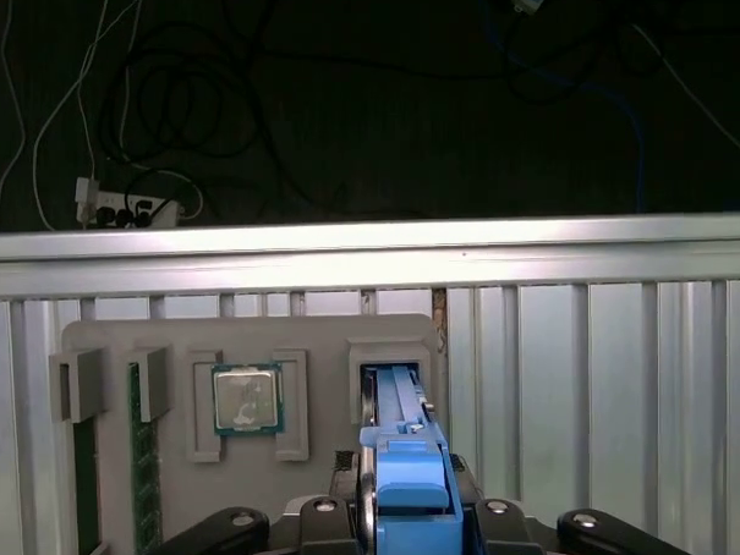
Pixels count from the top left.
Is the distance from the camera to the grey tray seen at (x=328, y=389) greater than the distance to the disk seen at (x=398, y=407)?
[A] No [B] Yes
B
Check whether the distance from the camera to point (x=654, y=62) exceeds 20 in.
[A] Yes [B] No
A
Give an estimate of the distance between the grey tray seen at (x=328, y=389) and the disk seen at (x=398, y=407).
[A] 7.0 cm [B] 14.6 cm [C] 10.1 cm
C
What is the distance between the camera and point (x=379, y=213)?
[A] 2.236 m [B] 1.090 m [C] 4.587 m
B
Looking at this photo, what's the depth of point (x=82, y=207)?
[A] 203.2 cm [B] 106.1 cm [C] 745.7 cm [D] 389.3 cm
B
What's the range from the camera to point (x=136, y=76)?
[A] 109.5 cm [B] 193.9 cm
A
